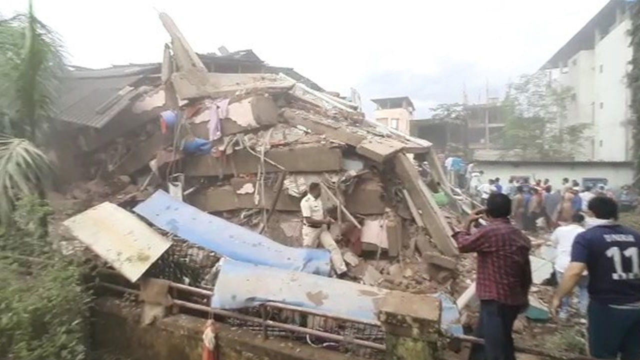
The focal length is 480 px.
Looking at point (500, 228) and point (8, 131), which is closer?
point (500, 228)

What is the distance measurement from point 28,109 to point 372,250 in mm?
5093

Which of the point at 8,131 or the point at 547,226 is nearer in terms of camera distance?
the point at 8,131

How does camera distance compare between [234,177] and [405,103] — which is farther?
[405,103]

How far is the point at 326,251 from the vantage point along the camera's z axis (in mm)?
5050

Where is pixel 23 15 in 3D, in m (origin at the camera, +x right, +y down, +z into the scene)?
(-3.85, -2.13, 6.20)

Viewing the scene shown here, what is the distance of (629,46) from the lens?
16.3 metres

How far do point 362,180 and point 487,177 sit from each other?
11.6m

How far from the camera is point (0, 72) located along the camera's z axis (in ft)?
19.8

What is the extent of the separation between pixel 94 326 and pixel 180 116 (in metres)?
4.84

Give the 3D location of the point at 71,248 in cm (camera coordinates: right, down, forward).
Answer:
(-281, 77, 540)

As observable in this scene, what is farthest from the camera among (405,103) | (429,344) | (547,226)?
(405,103)

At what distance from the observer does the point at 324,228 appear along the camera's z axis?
6.82 meters

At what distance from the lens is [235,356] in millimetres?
4214

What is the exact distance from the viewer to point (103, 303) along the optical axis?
509 centimetres

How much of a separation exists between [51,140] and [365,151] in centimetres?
535

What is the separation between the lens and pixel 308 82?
51.3 ft

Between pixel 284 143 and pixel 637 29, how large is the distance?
1329cm

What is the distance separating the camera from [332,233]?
7.07 meters

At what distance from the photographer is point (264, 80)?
9985mm

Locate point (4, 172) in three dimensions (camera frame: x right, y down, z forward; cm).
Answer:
(-360, -9, 544)

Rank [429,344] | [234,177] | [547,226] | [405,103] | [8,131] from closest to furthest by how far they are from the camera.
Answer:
[429,344] → [8,131] → [234,177] → [547,226] → [405,103]

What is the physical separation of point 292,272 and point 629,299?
8.52 ft
